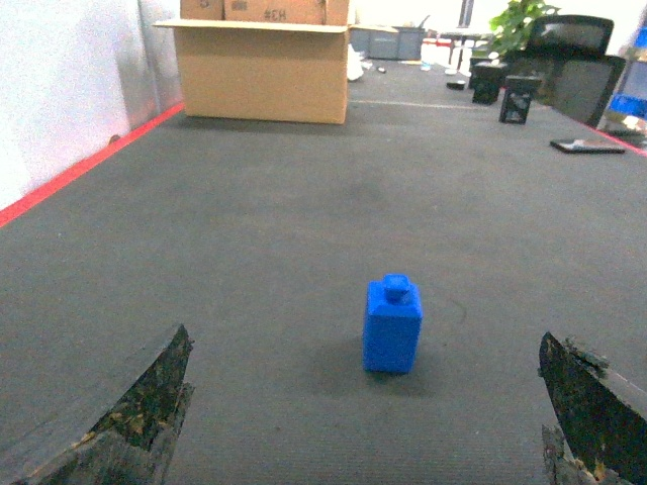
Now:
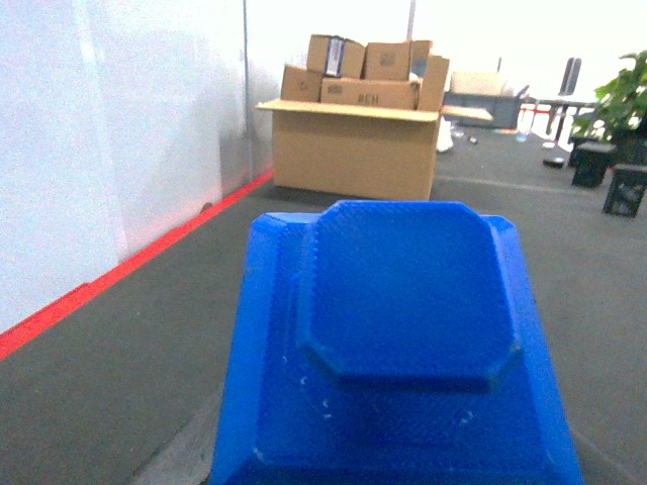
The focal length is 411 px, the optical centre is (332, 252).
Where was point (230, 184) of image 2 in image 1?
[138, 117]
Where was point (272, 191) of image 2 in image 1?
[185, 121]
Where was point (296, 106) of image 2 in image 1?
[199, 23]
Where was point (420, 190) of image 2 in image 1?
[335, 108]
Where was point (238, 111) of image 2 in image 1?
[134, 36]
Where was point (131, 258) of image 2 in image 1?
[38, 190]
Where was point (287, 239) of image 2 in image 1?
moved
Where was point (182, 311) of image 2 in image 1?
[108, 228]
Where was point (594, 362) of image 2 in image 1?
[497, 226]
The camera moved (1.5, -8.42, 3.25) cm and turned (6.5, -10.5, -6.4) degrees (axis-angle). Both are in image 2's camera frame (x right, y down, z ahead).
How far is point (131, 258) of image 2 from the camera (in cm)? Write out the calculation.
Match in image 1: (38, 190)
Lens distortion: small
Without the rotation = (38, 190) rotated by (-6.5, 10.5, 6.4) degrees = (148, 216)
Shift in y = 216 - 258 = -42 px
Pixels from centre = 216 - 252 = -36 px
Depth = (focal length * move down - pixels from centre * move ahead) / shift = (411 * (-8.42) - (-36) * 3.25) / (-42) = (-3460.62 - (-117)) / (-42) = -3343.62 / (-42) = 79.6 cm
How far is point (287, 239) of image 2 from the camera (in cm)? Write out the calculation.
Match in image 1: it moved, so can't triangulate
Depth by eye ≈ 7.1 cm
